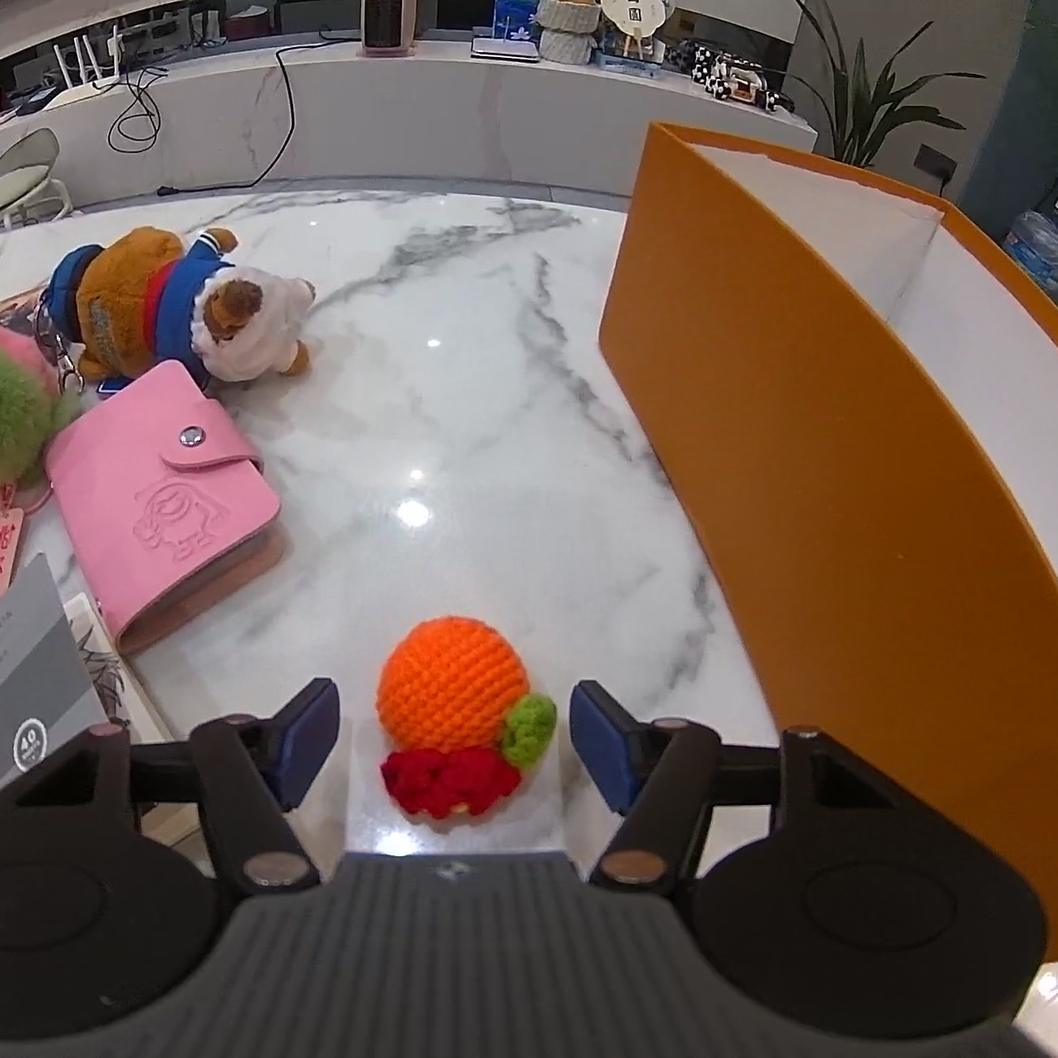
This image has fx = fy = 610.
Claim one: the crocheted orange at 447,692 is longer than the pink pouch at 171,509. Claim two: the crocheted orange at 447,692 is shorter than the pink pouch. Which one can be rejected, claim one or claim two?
Claim one
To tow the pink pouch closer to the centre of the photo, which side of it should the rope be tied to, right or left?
Right
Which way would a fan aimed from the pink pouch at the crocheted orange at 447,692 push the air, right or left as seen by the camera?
Right
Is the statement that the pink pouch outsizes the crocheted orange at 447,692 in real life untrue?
No
